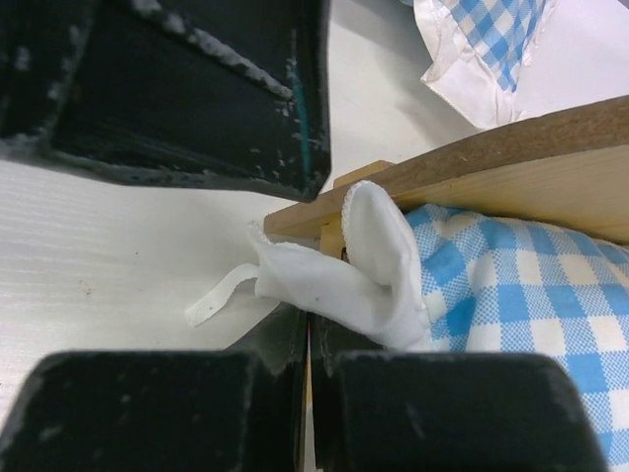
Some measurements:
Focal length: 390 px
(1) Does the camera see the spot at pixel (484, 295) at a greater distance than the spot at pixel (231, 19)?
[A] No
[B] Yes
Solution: [B] Yes
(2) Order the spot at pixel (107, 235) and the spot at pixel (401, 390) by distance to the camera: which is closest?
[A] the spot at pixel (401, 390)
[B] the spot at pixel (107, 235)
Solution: [A] the spot at pixel (401, 390)
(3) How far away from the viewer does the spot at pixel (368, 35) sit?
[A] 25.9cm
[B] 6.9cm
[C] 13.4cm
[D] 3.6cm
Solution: [A] 25.9cm
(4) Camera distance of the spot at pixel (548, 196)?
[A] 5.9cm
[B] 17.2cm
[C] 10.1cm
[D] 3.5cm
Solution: [C] 10.1cm
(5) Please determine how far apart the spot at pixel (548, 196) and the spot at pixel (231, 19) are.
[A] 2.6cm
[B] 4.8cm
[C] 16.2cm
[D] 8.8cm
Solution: [D] 8.8cm
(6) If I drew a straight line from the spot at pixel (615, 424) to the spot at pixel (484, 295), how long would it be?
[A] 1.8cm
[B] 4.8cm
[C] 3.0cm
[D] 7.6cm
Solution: [B] 4.8cm
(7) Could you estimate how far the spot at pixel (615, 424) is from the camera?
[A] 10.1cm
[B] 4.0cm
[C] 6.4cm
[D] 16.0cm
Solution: [A] 10.1cm
